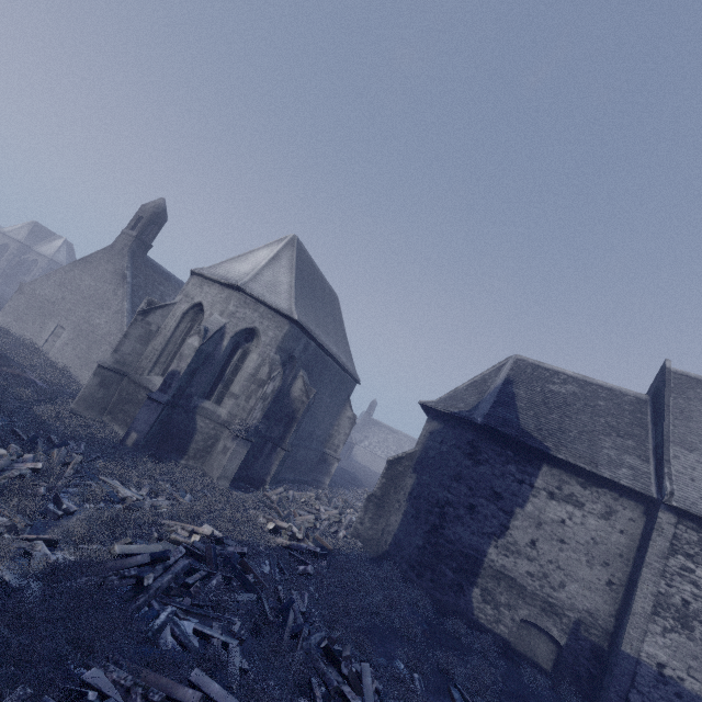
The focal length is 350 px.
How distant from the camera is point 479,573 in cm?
1288

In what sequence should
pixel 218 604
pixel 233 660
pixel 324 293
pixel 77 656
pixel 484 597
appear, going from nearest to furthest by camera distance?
pixel 77 656 < pixel 233 660 < pixel 218 604 < pixel 484 597 < pixel 324 293

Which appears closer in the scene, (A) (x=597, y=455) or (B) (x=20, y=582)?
(B) (x=20, y=582)

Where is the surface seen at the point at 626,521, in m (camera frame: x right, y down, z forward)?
(9.54, 5.90, 12.13)

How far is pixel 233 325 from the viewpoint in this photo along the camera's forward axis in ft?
48.2

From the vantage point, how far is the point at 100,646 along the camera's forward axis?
4.88 meters

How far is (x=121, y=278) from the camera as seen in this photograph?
22.7 metres

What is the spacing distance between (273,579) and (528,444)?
10591mm

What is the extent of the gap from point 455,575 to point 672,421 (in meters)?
10.4

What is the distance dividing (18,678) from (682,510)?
52.2 ft

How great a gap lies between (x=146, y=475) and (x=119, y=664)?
7498mm

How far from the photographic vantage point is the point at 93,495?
8.57 m

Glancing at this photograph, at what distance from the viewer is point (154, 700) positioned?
4.27 metres

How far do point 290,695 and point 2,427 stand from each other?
997cm

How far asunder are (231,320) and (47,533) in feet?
30.2

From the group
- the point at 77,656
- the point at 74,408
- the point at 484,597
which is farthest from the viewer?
the point at 74,408

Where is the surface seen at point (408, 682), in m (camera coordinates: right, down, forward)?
(1.20, 6.92, 7.32)

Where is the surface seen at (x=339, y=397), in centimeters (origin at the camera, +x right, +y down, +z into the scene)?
(-75, 304, 2291)

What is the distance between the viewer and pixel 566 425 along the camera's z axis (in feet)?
47.1

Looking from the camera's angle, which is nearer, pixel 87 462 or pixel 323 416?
pixel 87 462

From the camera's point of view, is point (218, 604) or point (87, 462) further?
point (87, 462)

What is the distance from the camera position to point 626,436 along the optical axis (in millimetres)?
13984

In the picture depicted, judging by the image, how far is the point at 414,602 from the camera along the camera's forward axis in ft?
40.3
